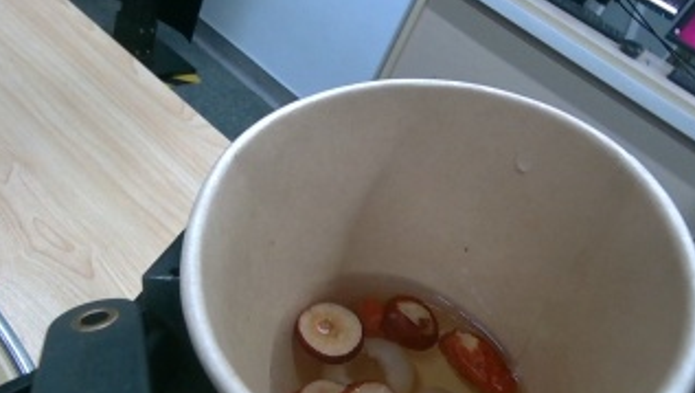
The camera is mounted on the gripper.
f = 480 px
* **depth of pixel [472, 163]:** 105 millimeters
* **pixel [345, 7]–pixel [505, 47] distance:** 515 millimeters
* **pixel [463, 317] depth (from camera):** 131 millimeters
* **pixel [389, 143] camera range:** 105 millimeters
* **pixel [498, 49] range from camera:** 1261 millimeters
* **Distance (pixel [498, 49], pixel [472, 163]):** 1278 millimeters
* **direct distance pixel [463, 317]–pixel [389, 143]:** 57 millimeters
